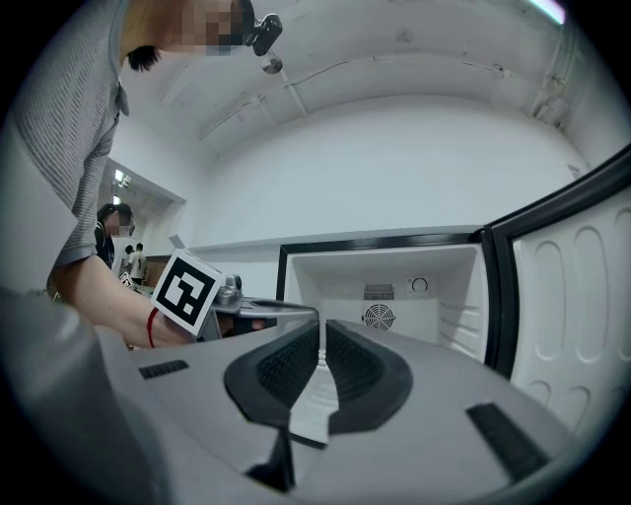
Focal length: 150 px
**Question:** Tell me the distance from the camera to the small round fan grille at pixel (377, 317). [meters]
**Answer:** Somewhere near 0.39 metres.

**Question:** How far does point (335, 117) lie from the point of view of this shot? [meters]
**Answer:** The depth is 1.41 metres.

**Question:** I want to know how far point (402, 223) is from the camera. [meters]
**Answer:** It's 0.87 metres away.

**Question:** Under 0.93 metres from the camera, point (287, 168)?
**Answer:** No.

